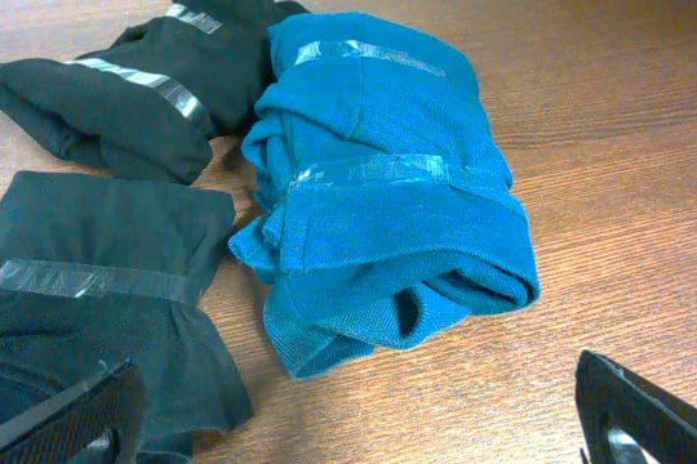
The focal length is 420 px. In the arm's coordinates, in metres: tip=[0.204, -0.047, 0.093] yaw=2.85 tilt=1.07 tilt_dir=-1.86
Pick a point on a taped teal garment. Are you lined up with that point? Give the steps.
Taped teal garment: at (389, 242)
Spot straight below the gripper: (341, 456)
Gap right in the image: about 0.019 m
Gap up in the image: about 0.066 m
Image right, in the arm's axes = (cos(yaw), sin(yaw)) = (cos(2.85), sin(2.85)) = (-0.958, 0.287)
Image up, in the arm's axes = (-sin(yaw), cos(yaw)) = (-0.287, -0.958)
Move = gap right * image right + gap up * image up = 0.019 * (-0.958, 0.287) + 0.066 * (-0.287, -0.958) = (-0.037, -0.058) m
Goal = tip + move = (0.204, -0.047) + (-0.037, -0.058) = (0.167, -0.105) m
Distance to move = sqrt((-0.037)^2 + (-0.058)^2) = 0.069 m
Lined up (within 0.02 m)? 0.069 >= 0.02, so no
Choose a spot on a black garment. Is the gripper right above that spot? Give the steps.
Black garment: at (121, 111)
Spot straight below the gripper: (341, 456)
Gap right in the image: about -0.123 m
Gap up in the image: about 0.159 m
Image right, in the arm's axes = (cos(yaw), sin(yaw)) = (cos(2.85), sin(2.85)) = (-0.958, 0.287)
Image up, in the arm's axes = (-sin(yaw), cos(yaw)) = (-0.287, -0.958)
Move = gap right * image right + gap up * image up = -0.123 * (-0.958, 0.287) + 0.159 * (-0.287, -0.958) = (0.072, -0.188) m
Goal = tip + move = (0.204, -0.047) + (0.072, -0.188) = (0.276, -0.235) m
Distance to move = sqrt(0.072^2 + (-0.188)^2) = 0.201 m
Lined up (within 0.02 m)? 0.201 >= 0.02, so no
